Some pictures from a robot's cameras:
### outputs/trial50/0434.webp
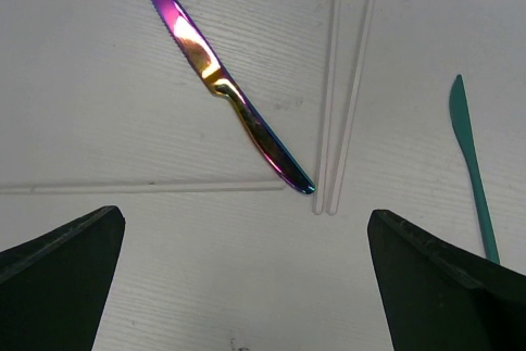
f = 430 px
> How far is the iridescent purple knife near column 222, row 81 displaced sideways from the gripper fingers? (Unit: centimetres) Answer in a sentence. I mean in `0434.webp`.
The lateral offset of the iridescent purple knife near column 222, row 81 from the gripper fingertips is 2.3 centimetres to the left.
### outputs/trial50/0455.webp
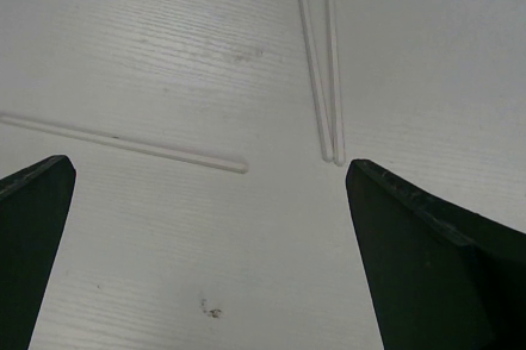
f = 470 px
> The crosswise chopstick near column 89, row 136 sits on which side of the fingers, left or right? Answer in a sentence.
To center on the crosswise chopstick near column 89, row 136, the arm must translate left.
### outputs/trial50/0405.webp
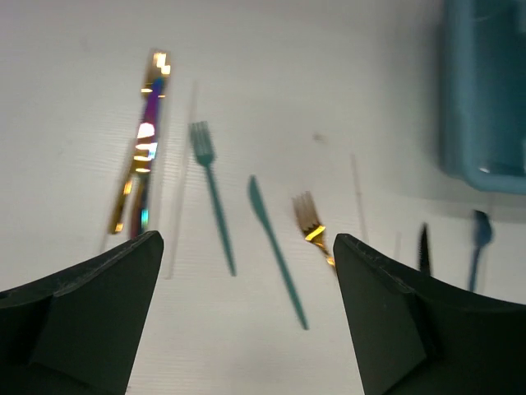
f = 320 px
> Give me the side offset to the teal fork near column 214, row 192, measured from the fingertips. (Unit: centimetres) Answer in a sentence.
Measured left/right from the fingertips, the teal fork near column 214, row 192 sits 4.7 centimetres to the left.
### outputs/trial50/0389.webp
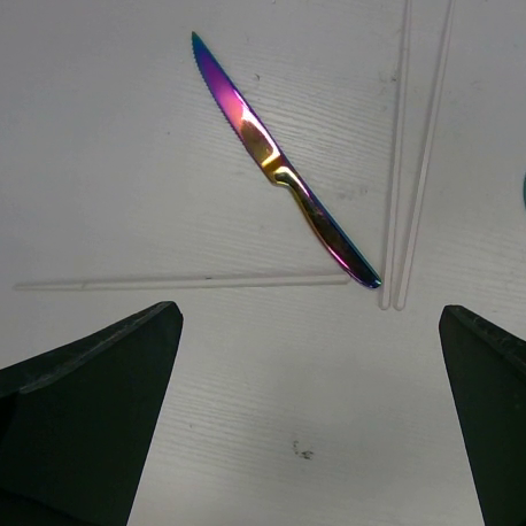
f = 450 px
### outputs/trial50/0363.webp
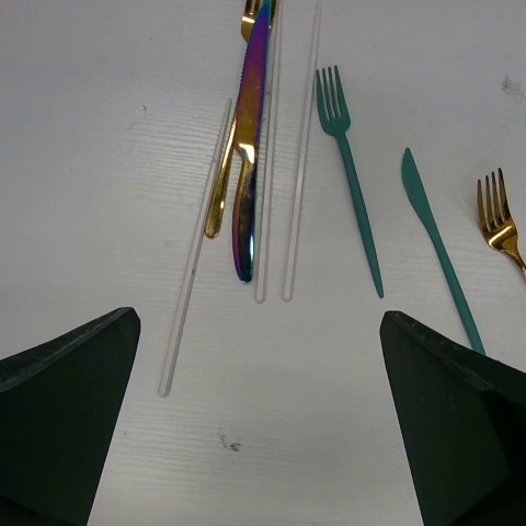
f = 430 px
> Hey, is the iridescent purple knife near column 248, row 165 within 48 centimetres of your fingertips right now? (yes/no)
yes
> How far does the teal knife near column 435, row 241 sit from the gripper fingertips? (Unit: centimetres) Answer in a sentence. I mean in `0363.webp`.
The separation between the fingertips and the teal knife near column 435, row 241 measures 22.6 centimetres.
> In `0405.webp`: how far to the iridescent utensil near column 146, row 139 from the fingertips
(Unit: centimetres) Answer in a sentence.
The distance separating the iridescent utensil near column 146, row 139 from the fingertips is 26.0 centimetres.
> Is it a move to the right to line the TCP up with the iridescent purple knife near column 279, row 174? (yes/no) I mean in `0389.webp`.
no
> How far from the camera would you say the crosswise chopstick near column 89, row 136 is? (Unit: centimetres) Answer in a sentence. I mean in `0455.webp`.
The crosswise chopstick near column 89, row 136 appears at a camera distance of 33.6 centimetres.
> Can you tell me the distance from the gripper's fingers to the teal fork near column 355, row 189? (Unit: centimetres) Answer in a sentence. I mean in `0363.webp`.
The distance separating the teal fork near column 355, row 189 from the fingertips is 20.4 centimetres.
